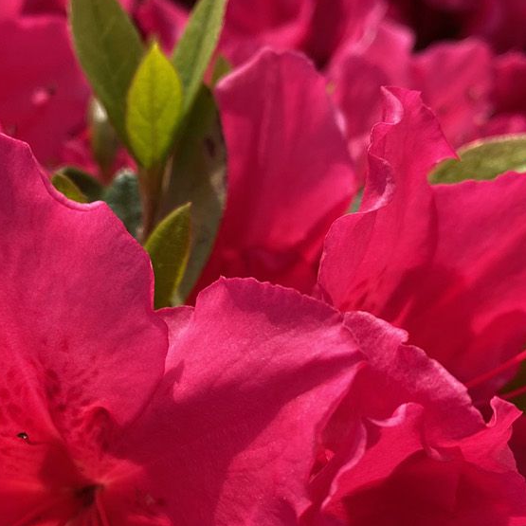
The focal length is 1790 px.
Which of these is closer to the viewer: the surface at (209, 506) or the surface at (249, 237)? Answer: The surface at (209, 506), I think.
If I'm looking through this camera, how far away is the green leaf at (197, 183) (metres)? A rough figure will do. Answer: It's roughly 0.21 m from the lens.
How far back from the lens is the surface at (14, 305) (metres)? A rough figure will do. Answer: Roughly 0.17 m from the viewpoint.
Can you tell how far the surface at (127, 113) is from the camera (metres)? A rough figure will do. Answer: 0.21 m, roughly.
